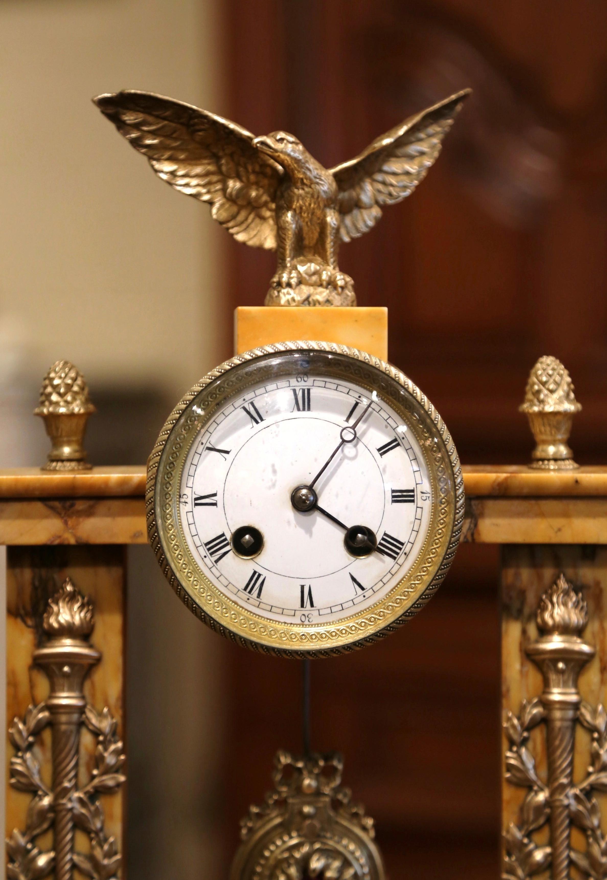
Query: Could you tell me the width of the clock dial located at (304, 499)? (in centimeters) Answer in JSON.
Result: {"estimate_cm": 11.9}
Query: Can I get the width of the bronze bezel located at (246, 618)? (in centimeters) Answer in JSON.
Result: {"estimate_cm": 12.0}
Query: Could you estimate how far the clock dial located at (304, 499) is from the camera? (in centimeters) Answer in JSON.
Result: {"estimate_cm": 50.1}
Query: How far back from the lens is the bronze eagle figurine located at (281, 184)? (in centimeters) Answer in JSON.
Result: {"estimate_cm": 55.3}
